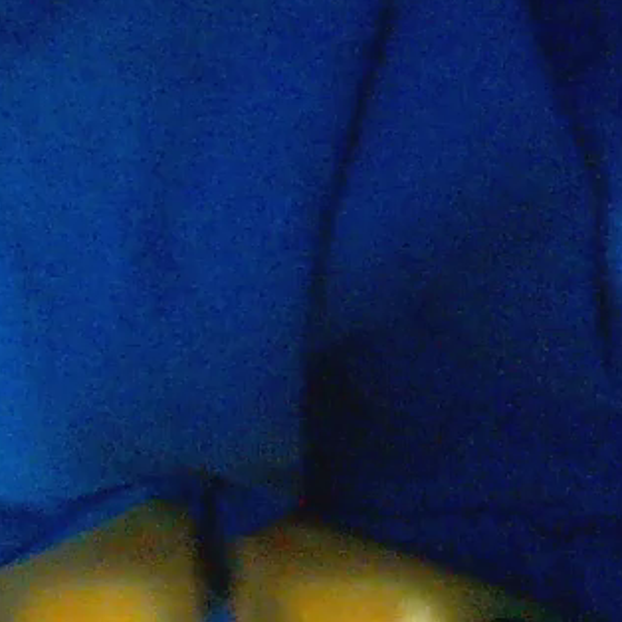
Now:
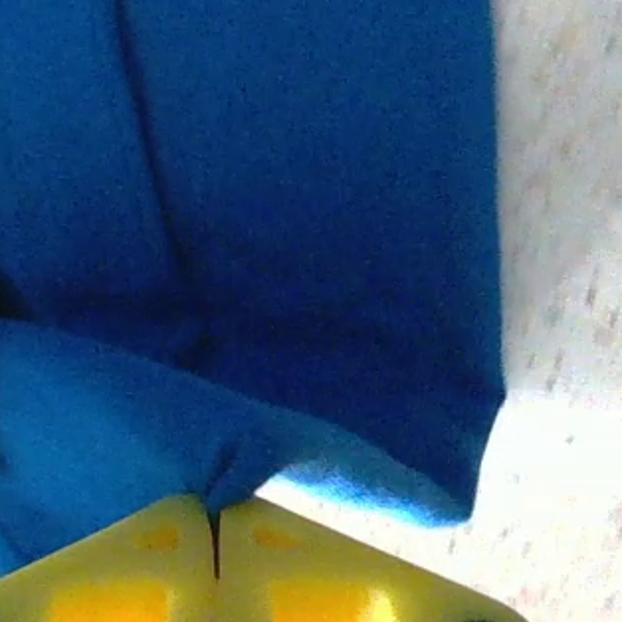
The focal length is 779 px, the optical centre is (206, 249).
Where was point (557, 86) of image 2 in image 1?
out of view
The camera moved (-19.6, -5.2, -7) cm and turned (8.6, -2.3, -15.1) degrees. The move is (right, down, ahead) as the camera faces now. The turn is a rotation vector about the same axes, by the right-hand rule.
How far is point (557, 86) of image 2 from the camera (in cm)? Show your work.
Match in image 1: out of view, so can't triangulate
Depth by eye ~ 17.5 cm
